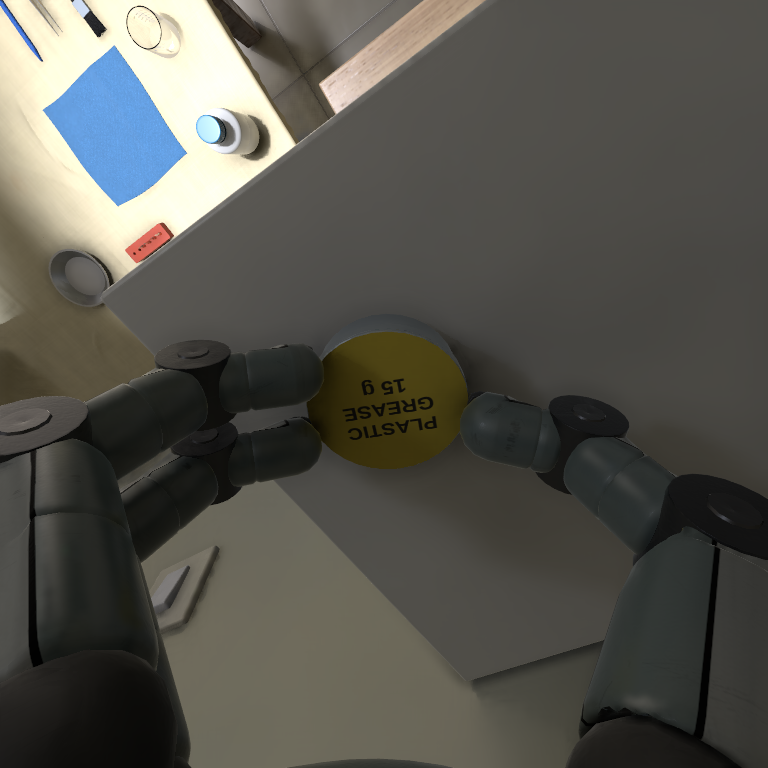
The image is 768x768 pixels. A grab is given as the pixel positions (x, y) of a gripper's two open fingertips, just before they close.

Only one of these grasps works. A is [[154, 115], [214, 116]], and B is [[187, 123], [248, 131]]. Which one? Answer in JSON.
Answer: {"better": "B", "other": "finger_hits_object"}

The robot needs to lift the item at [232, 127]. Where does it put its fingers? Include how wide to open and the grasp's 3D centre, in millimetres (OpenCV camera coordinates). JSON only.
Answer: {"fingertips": [[220, 106], [223, 156]], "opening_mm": 55, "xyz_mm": [-205, -319, 531]}

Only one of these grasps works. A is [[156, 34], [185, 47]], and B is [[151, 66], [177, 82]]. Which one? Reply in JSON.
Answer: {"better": "A", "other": "misses"}

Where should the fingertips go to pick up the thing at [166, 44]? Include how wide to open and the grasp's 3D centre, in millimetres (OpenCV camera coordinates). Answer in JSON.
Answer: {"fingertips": [[150, 32], [190, 51]], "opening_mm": 52, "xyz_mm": [-279, -447, 549]}

